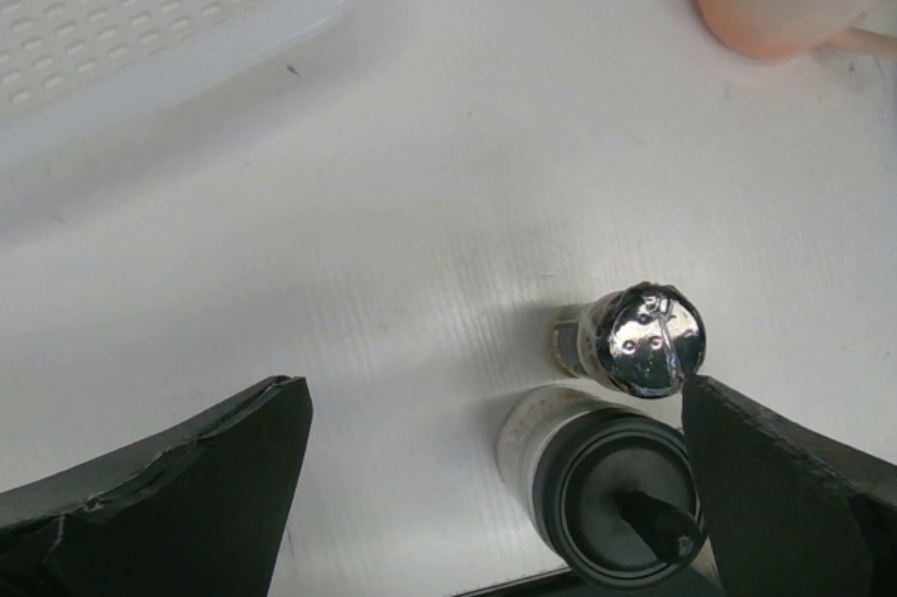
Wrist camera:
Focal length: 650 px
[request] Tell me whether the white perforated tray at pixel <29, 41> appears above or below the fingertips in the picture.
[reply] above
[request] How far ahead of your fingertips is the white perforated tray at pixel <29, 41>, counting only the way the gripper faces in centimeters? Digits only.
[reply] 20.3
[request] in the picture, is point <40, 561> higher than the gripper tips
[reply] no
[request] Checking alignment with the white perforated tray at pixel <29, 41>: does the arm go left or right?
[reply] left
